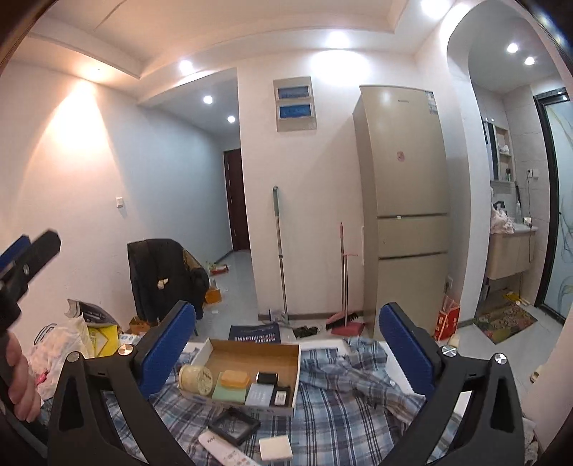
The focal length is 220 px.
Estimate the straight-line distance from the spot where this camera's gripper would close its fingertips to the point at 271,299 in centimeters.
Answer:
184.4

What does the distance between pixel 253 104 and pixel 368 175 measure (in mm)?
1121

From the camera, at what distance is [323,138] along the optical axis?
1.586 metres

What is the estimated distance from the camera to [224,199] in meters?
4.402

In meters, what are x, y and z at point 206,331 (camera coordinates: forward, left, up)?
(1.789, 0.724, -0.835)

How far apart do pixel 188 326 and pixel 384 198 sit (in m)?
1.256

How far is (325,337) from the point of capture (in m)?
1.594

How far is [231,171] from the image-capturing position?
14.294ft

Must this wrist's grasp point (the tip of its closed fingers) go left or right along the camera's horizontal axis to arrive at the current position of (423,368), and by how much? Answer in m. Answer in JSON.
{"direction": "right", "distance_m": 0.052}

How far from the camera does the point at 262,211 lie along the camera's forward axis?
1.766 metres

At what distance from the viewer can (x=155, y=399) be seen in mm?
314

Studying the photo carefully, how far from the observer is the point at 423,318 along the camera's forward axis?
49.91 inches

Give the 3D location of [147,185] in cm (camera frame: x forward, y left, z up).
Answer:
(211.0, 158.5, 62.2)

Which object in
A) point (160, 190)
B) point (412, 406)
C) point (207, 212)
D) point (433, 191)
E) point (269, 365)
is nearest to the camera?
point (412, 406)

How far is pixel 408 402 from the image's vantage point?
0.808ft

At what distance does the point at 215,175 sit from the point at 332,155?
9.854ft

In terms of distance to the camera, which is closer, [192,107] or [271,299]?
[271,299]

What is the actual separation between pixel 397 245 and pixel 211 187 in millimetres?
3440

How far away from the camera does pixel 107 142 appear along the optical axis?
1.426 m

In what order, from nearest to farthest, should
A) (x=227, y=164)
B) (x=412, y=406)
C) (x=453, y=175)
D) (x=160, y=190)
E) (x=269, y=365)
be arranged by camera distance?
1. (x=412, y=406)
2. (x=269, y=365)
3. (x=453, y=175)
4. (x=160, y=190)
5. (x=227, y=164)

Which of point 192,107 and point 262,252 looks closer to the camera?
point 262,252

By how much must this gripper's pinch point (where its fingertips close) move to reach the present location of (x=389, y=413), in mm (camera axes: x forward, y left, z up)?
(143, -188, -279)

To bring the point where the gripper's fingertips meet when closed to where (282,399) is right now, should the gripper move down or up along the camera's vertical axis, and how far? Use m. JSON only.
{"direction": "down", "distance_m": 0.266}

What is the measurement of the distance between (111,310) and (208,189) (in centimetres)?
271.8

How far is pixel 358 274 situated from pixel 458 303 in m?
0.906

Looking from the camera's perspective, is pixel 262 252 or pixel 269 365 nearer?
pixel 269 365

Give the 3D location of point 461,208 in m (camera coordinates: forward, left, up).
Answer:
(1.232, -1.295, 0.226)
